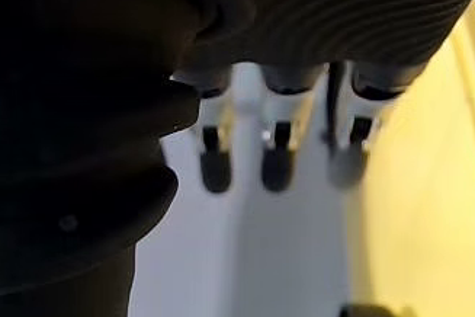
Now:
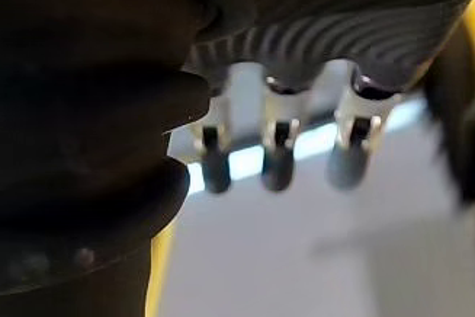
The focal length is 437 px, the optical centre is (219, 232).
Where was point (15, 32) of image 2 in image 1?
on the gripper
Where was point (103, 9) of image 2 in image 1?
on the gripper
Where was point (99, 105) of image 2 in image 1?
on the gripper
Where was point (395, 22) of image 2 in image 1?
on the gripper
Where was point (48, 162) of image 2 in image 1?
on the gripper
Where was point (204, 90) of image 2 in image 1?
on the gripper
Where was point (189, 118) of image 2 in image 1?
on the gripper
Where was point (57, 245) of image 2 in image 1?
on the gripper
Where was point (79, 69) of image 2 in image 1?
on the gripper
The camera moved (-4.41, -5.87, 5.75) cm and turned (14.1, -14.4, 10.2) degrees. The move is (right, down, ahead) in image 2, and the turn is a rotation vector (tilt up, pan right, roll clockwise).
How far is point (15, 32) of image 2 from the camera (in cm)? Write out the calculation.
Same point in image 1: it moves with the camera, so can't triangulate
Depth by eye ≈ 4.5 cm
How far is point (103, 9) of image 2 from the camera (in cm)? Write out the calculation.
Same point in image 1: it moves with the camera, so can't triangulate
Depth by eye ≈ 5.0 cm
